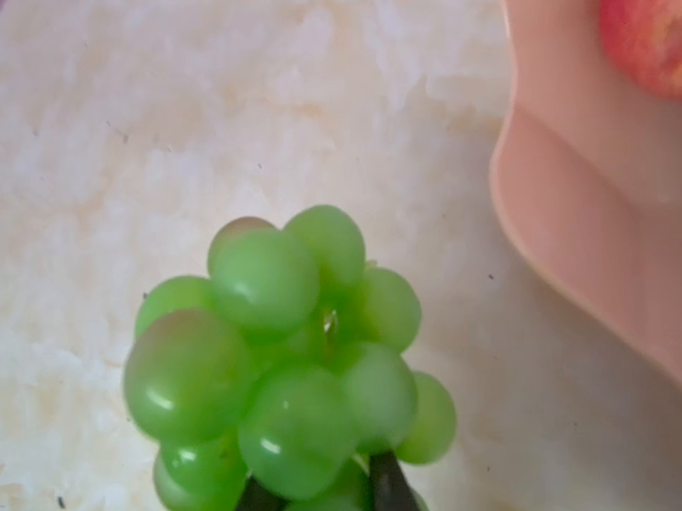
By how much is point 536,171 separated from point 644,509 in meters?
0.11

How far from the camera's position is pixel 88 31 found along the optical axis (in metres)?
0.33

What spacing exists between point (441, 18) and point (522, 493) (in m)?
0.19

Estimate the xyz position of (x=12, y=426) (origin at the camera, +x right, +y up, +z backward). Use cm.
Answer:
(-19.0, -9.1, -28.0)

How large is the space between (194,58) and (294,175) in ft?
0.36

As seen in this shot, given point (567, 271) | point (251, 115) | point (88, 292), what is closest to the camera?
point (567, 271)

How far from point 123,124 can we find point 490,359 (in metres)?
0.25

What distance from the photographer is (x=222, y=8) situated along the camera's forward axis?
0.28m

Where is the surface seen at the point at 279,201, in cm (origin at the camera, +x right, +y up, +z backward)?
(-3.1, 2.6, -23.6)

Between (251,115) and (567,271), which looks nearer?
(567,271)

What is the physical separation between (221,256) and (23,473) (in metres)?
0.27

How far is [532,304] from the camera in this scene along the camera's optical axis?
183mm

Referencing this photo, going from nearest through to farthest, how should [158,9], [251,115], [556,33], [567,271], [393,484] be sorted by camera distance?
[393,484] < [567,271] < [556,33] < [251,115] < [158,9]

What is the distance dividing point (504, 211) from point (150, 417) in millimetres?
91

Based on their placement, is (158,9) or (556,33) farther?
(158,9)

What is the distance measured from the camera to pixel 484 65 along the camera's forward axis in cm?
20.7

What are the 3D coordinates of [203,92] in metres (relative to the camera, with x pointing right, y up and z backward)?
(-0.081, 0.090, -0.272)

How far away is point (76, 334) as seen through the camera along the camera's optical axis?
0.901 ft

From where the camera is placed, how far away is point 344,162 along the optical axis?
0.23 meters

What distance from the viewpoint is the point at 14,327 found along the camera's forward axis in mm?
297

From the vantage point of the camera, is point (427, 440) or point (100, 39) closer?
point (427, 440)

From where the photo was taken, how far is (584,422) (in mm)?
170

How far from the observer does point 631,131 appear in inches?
6.09
